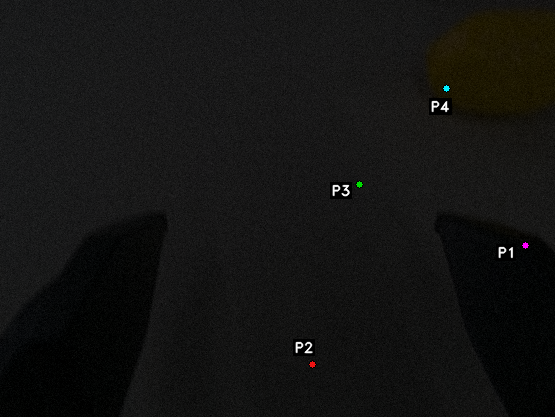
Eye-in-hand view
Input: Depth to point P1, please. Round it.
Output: about 0.07 meters
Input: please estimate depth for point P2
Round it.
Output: about 0.12 meters
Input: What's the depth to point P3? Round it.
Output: about 0.17 meters
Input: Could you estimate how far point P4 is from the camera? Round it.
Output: about 0.20 meters
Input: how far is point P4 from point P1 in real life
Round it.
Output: about 0.15 meters
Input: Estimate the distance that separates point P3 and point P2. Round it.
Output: about 0.08 meters
